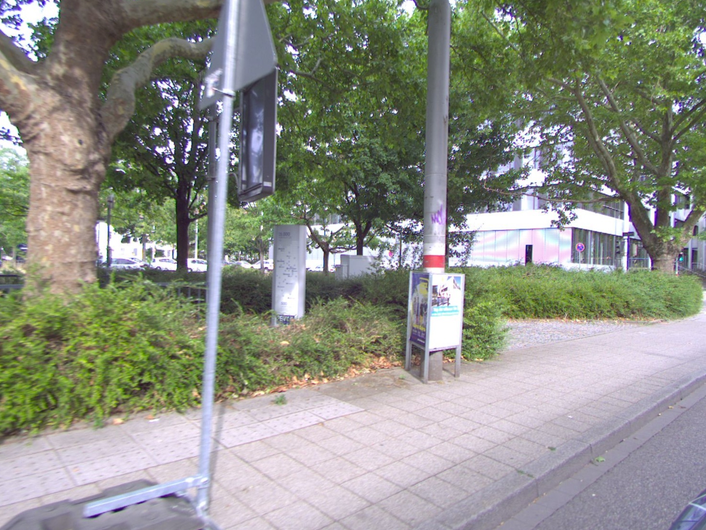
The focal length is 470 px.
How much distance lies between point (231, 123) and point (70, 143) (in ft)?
8.11

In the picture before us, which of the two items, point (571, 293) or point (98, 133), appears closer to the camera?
point (98, 133)

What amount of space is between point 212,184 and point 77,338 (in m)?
3.74

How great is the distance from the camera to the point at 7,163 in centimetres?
6605

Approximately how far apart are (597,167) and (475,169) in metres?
6.06

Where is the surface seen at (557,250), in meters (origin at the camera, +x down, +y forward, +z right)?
(-1.23, 44.33, 18.45)

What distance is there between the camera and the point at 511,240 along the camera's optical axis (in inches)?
1867

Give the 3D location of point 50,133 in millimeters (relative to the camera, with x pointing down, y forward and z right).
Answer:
(-1083, 3920, -2592)

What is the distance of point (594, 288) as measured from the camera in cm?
1491

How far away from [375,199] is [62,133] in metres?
16.3

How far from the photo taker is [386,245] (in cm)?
776

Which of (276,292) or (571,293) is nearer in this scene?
(276,292)

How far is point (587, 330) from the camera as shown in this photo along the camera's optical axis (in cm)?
1156

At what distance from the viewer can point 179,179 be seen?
15723 millimetres

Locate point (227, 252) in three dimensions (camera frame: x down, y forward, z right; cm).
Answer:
(-6, 236, -63)

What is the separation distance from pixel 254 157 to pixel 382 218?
42.8ft

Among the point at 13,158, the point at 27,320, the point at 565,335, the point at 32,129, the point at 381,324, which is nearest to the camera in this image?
the point at 27,320

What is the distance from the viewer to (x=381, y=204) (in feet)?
68.2

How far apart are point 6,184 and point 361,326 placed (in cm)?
5568

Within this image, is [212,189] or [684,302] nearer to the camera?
[212,189]

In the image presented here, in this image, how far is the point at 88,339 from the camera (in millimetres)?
3725

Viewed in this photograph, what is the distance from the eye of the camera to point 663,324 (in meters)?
13.8

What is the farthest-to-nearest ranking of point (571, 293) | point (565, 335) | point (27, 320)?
point (571, 293)
point (565, 335)
point (27, 320)
